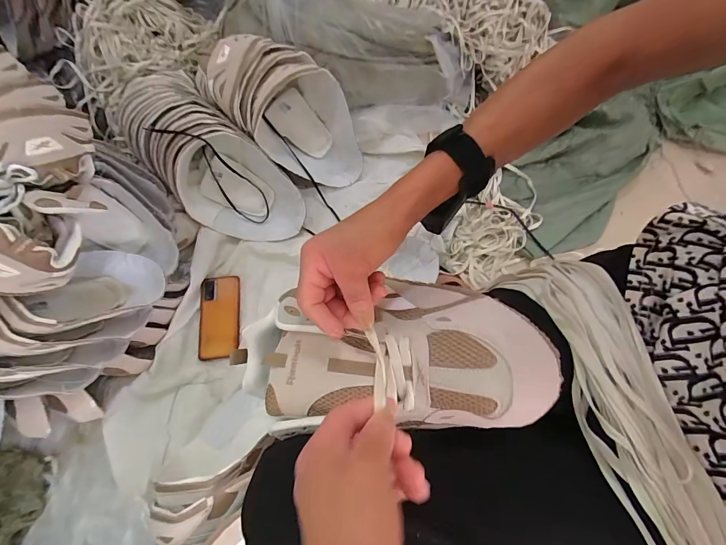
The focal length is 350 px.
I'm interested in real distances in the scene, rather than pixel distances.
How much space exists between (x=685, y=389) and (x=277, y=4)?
2.968 feet

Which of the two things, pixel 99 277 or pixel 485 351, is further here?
pixel 99 277

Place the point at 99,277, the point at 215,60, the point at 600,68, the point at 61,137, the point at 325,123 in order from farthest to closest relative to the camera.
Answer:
the point at 325,123
the point at 215,60
the point at 99,277
the point at 61,137
the point at 600,68

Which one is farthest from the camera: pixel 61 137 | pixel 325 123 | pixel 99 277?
pixel 325 123

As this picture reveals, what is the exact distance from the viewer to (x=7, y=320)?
0.47 m

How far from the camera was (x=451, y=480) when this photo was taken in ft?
0.87

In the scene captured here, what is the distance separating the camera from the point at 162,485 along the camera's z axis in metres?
0.47

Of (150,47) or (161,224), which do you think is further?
(150,47)

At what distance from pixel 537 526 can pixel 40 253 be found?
0.57 m

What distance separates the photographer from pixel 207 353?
66.9 centimetres

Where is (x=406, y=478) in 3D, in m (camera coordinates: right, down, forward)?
(0.027, 0.128, 0.216)

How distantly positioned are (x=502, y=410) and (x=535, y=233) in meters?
0.57

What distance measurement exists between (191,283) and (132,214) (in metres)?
0.16

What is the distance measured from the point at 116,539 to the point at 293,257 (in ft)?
1.69

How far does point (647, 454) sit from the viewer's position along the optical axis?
0.25m

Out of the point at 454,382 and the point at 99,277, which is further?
the point at 99,277

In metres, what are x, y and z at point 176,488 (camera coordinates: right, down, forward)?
(-0.246, 0.286, 0.459)

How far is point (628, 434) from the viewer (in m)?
0.26

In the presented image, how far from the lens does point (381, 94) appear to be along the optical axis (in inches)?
30.25

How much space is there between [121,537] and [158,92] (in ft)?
2.47

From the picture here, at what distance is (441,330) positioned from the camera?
273 mm

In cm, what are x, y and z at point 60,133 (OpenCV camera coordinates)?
(-40.8, -18.8, 46.9)

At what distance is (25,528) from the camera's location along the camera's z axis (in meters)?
0.56
